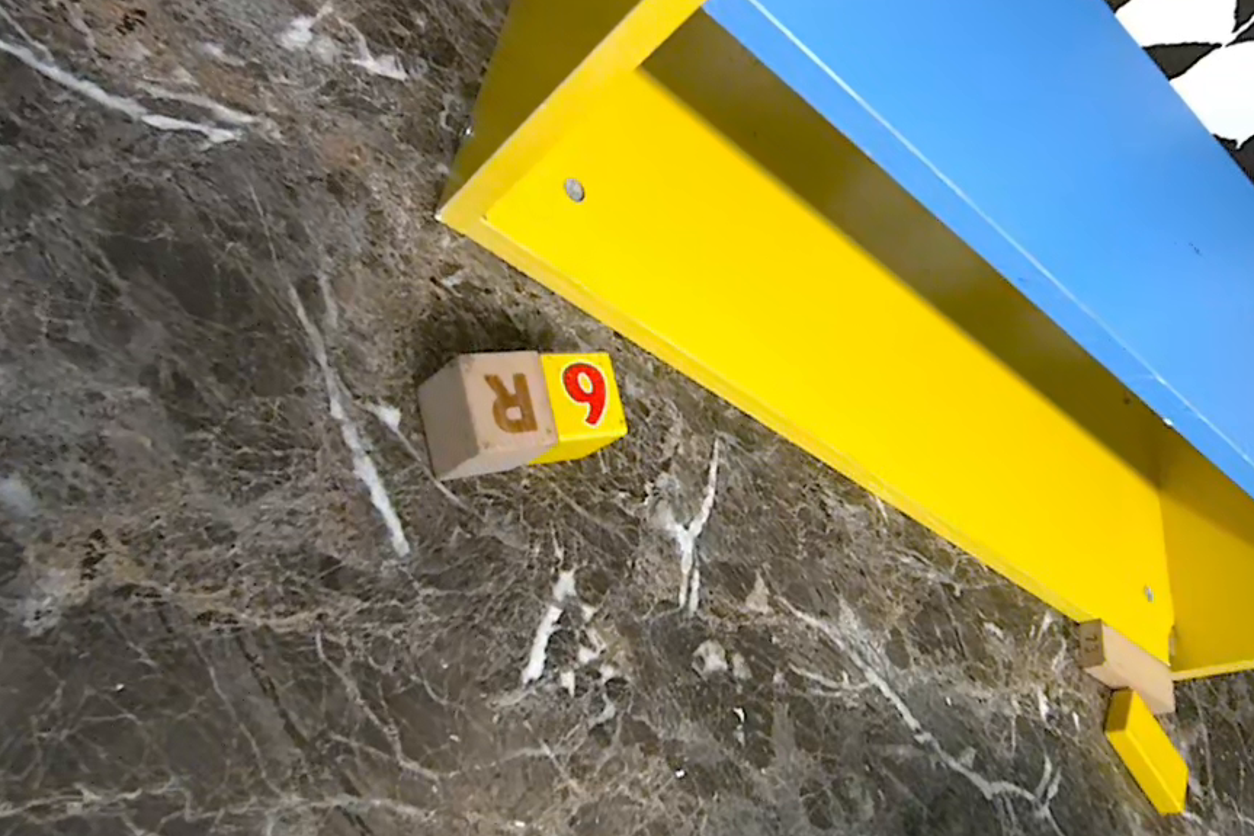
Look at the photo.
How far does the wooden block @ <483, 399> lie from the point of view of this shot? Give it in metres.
0.297 meters.
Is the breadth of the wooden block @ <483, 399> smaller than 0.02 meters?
No.
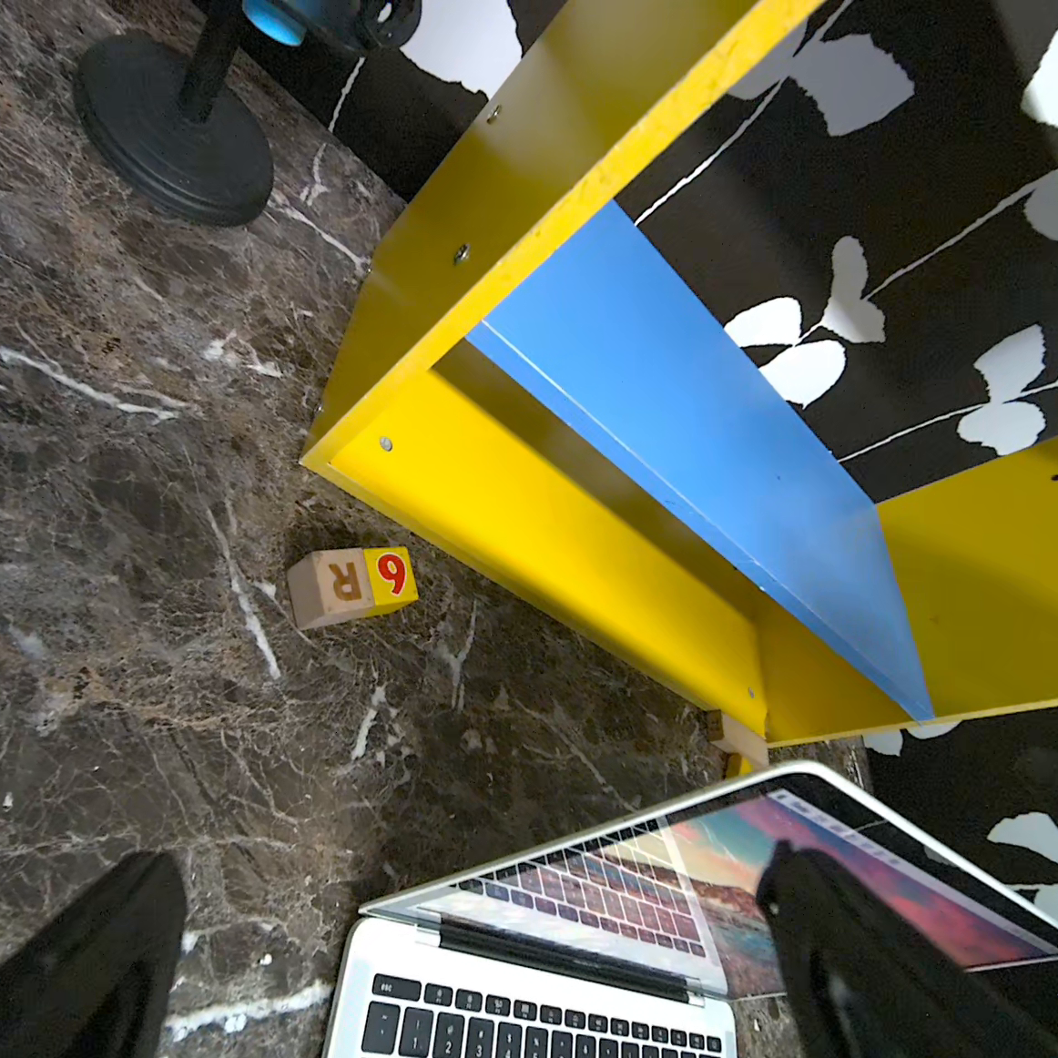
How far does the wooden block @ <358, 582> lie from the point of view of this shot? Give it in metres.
0.306 meters.
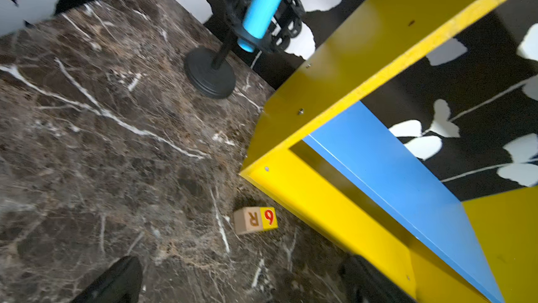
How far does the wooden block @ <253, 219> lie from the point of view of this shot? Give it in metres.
0.294 meters.
